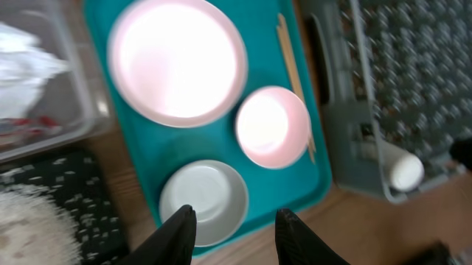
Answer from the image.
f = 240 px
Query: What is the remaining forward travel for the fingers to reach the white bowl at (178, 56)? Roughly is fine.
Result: 12 in.
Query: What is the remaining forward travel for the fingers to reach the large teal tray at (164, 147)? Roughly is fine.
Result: 9 in.
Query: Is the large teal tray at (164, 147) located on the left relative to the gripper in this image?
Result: Yes.
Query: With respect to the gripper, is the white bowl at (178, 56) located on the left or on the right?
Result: Left.
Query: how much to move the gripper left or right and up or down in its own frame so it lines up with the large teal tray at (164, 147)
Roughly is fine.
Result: Left 4 in and down 4 in.
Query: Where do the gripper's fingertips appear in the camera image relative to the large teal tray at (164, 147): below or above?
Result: Below.
